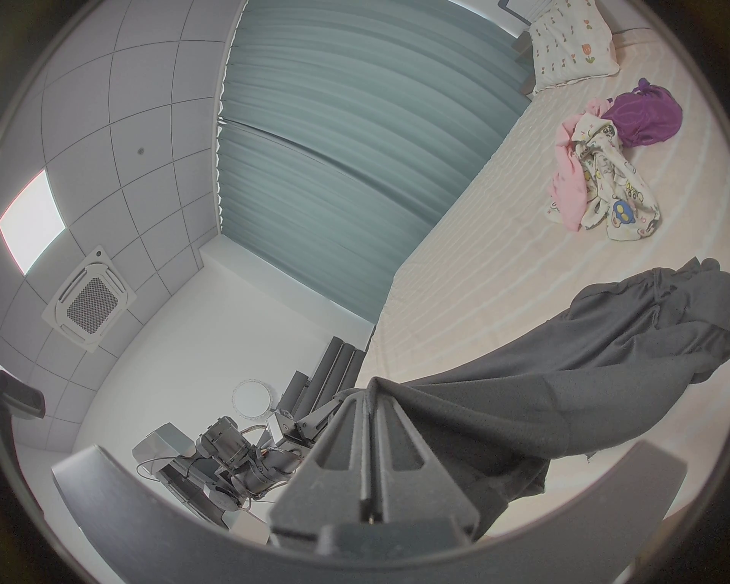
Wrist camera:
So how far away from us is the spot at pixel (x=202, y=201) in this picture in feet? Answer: 6.5 ft
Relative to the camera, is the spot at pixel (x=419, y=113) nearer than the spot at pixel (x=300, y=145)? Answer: yes
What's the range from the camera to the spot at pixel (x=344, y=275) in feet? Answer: 8.0 ft
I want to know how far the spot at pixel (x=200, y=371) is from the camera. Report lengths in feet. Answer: 6.3 ft
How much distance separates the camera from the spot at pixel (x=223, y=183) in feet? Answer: 6.5 ft
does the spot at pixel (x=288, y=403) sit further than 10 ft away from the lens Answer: no
